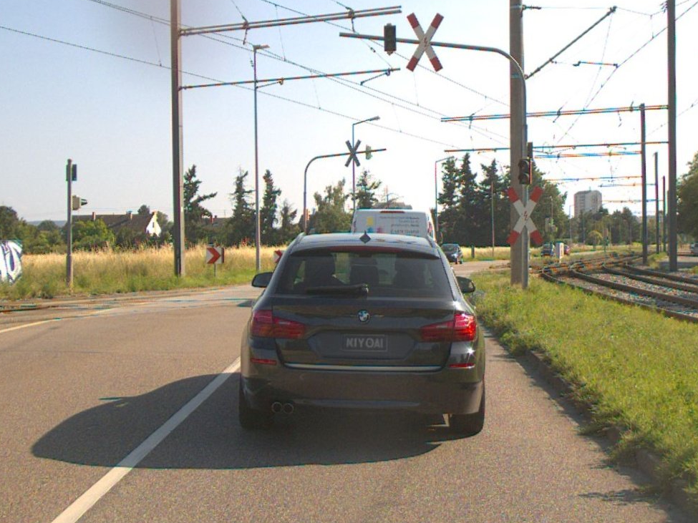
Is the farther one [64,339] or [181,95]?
[181,95]

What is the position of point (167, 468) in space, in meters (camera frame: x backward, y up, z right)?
(-7.43, -1.25, -1.15)

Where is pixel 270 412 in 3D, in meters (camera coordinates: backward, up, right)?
(-8.15, -1.01, -0.54)

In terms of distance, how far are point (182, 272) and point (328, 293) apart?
1101 inches

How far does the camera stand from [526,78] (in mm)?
29301

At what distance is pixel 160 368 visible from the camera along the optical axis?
41.1 feet

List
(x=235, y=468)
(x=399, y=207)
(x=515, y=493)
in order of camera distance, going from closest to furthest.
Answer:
1. (x=515, y=493)
2. (x=235, y=468)
3. (x=399, y=207)

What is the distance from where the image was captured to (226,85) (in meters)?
34.8

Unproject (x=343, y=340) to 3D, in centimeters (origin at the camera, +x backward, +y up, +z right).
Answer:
(-796, -52, -4)

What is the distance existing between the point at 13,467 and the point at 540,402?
16.1 ft

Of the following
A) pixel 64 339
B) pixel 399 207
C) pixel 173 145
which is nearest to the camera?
pixel 64 339

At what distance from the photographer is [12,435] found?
846cm

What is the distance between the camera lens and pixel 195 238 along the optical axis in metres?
37.4

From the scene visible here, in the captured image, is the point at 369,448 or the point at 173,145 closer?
the point at 369,448

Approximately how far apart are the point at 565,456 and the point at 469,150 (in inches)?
1984

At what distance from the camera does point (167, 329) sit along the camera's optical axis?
57.0 ft

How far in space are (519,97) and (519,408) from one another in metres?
20.0

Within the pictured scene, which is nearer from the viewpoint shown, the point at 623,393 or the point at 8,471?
the point at 8,471

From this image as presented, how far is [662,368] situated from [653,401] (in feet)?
5.43

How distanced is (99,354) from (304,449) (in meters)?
6.37

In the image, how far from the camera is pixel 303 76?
33.6 m

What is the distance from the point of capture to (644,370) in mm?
10416

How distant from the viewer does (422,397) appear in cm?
776
